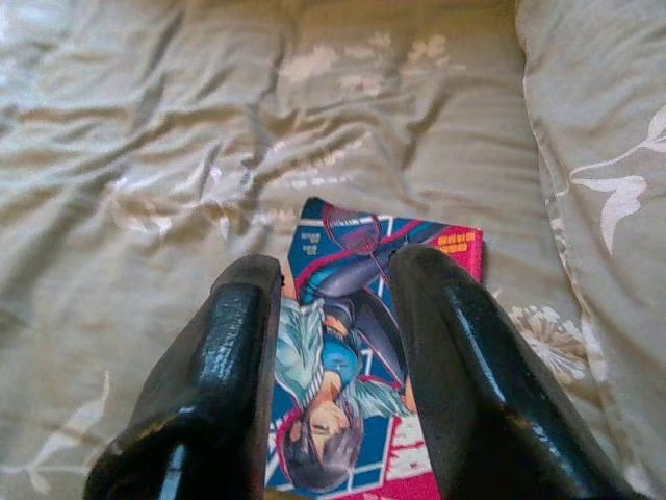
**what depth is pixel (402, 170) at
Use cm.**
38.2 centimetres

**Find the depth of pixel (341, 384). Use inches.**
10.8 inches

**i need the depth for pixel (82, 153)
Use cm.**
41.0 centimetres

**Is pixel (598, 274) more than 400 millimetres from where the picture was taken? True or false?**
False

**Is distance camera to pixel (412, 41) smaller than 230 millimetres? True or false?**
False

